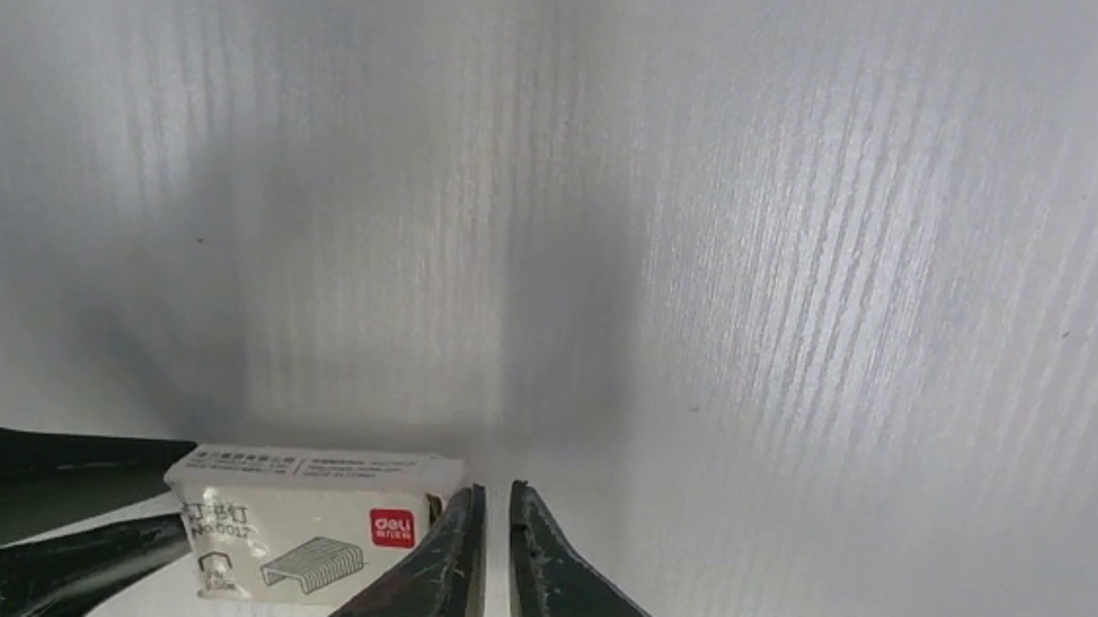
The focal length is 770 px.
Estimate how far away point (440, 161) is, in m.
0.14
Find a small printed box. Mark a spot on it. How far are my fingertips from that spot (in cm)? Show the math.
Where the fingertips would meet: pixel (496, 503), depth ~ 14.9 cm
Small printed box: pixel (295, 528), depth ~ 15.0 cm
Forward = object depth - fingertip depth = 15.0 - 14.9 = 0.1 cm
Right of the fingertips ~ -3.9 cm
Down from the fingertips ~ 0.5 cm
Distance = sqrt(forward**2 + right**2 + down**2) = sqrt(0.1**2 + (-3.9)**2 + 0.5**2) = 3.9 cm
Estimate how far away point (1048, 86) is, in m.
0.12
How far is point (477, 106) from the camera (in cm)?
13.6
